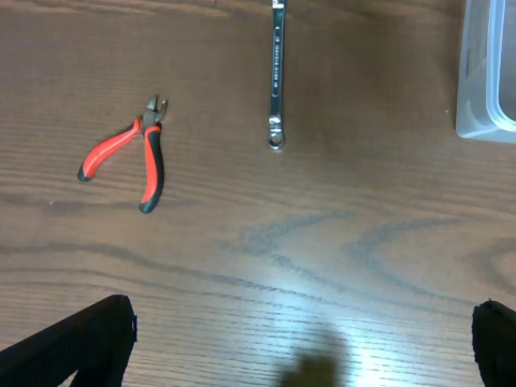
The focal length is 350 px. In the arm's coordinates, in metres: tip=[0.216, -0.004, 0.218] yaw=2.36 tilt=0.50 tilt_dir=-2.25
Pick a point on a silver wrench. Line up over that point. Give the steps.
Silver wrench: at (276, 138)
Spot straight below the gripper: (316, 241)
Gap right in the image ~ -0.038 m
Gap up in the image ~ 0.095 m
Image right, in the arm's axes = (cos(yaw), sin(yaw)) = (cos(2.36), sin(2.36)) = (-0.710, 0.704)
Image up, in the arm's axes = (-sin(yaw), cos(yaw)) = (-0.704, -0.710)
Move = gap right * image right + gap up * image up = -0.038 * (-0.710, 0.704) + 0.095 * (-0.704, -0.710) = (-0.040, -0.094) m
New position = tip + move = (0.216, -0.004) + (-0.040, -0.094) = (0.176, -0.098) m
Distance to move = sqrt((-0.040)**2 + (-0.094)**2) = 0.102 m
Already lined up (within 0.02 m)? 0.102 >= 0.02, so no
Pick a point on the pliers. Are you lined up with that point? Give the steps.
Pliers: at (145, 127)
Spot straight below the gripper: (316, 241)
Gap right in the image ~ -0.164 m
Gap up in the image ~ 0.106 m
Image right, in the arm's axes = (cos(yaw), sin(yaw)) = (cos(2.36), sin(2.36)) = (-0.710, 0.704)
Image up, in the arm's axes = (-sin(yaw), cos(yaw)) = (-0.704, -0.710)
Move = gap right * image right + gap up * image up = -0.164 * (-0.710, 0.704) + 0.106 * (-0.704, -0.710) = (0.042, -0.191) m
New position = tip + move = (0.216, -0.004) + (0.042, -0.191) = (0.258, -0.195) m
Distance to move = sqrt(0.042**2 + (-0.191)**2) = 0.196 m
Lined up (within 0.02 m)? 0.196 >= 0.02, so no
